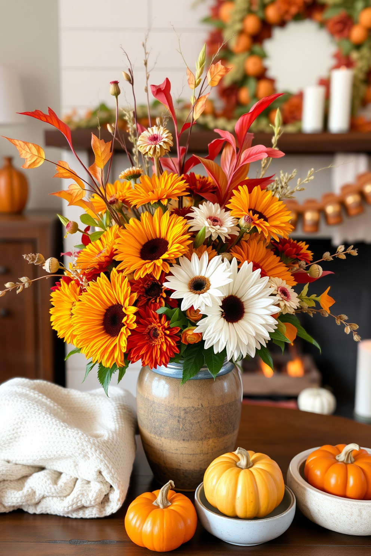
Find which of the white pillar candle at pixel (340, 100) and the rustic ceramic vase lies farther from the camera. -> the white pillar candle
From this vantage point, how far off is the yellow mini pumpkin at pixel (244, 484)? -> 95.2 cm
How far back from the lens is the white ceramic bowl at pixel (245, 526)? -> 95.1 cm
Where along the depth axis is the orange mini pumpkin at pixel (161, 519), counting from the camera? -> 95.3 cm
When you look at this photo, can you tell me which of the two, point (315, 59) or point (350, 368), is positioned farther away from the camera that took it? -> point (350, 368)
